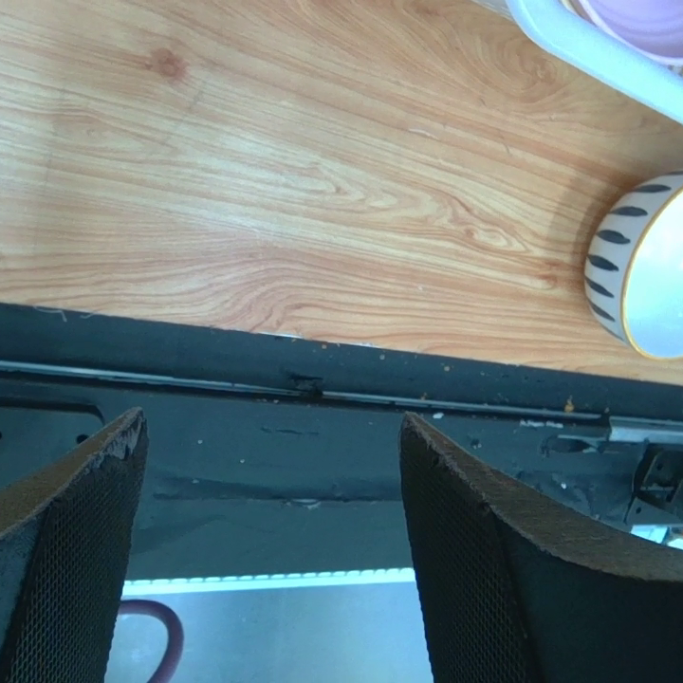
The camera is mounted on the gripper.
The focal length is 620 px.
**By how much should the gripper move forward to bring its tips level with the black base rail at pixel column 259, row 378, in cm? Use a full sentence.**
Depth-wise, along the approach, the black base rail at pixel column 259, row 378 lies in front of the fingers by 13.2 cm.

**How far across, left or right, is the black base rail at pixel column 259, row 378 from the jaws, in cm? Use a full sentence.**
Compared with the fingertips, the black base rail at pixel column 259, row 378 sits off to the side by 0.9 cm left.

